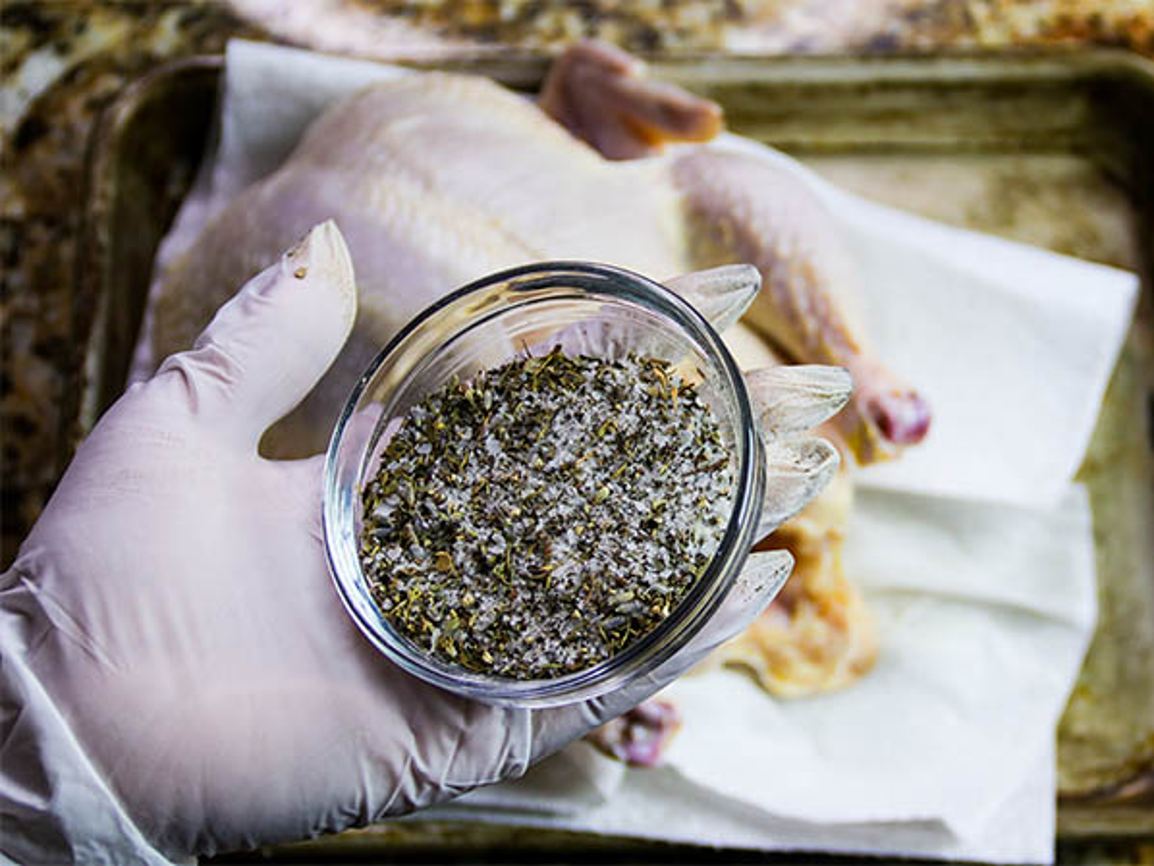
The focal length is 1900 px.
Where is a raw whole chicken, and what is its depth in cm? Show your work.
Position in the image: (583, 205)
Edge pixels: (305, 135), (919, 436)
Size in pixels = √((919 − 305)² + (436 − 135)²) = 684 px
Physical size ≈ 22.5 cm
Depth = focal length × physical size ÷ size in pixels = 1900 × 22.5 ÷ 684 = 62.5 cm
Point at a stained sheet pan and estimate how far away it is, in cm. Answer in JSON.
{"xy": [979, 176], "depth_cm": 73.3}
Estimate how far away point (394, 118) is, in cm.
61.8
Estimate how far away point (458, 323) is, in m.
0.524
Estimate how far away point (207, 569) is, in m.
0.517
